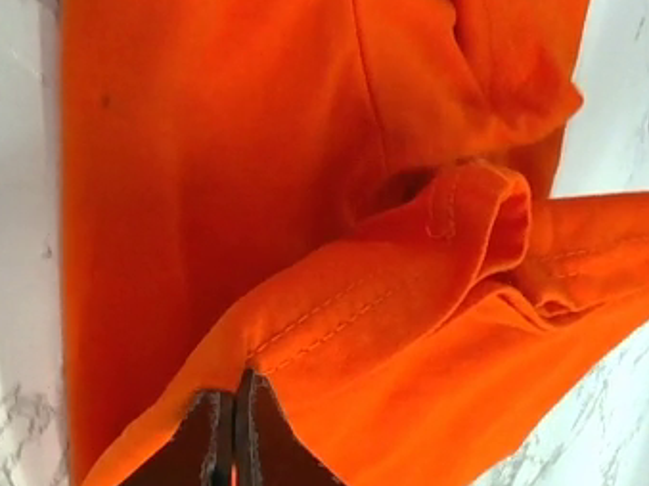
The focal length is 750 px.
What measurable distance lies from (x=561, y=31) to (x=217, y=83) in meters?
0.148

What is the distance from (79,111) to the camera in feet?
0.571

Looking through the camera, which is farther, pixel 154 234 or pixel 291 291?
pixel 154 234

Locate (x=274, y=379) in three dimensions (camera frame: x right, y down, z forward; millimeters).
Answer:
(-11, 29, 159)

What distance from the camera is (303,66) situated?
21.1cm

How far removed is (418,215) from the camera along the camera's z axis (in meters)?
0.209

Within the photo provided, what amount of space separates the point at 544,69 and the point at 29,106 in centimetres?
17.5

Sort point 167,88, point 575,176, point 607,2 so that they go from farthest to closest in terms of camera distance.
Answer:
point 575,176, point 607,2, point 167,88

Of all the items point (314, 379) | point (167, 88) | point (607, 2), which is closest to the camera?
point (314, 379)

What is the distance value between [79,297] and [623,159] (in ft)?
0.932

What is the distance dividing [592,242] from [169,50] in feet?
0.442

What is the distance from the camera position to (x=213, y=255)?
210 millimetres

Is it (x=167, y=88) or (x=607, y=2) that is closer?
(x=167, y=88)

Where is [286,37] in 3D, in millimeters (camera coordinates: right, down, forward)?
(-11, -55, 206)

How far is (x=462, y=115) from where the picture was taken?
0.797 ft

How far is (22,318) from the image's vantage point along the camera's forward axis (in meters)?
0.182

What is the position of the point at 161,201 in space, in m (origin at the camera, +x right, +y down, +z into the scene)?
(-0.043, -0.011, 0.195)

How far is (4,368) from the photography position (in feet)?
0.601

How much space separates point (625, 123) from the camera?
36.6cm

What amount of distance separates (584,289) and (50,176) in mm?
155

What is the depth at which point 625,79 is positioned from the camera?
353 mm

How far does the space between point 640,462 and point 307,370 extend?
0.485 metres

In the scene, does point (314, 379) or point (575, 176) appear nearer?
point (314, 379)
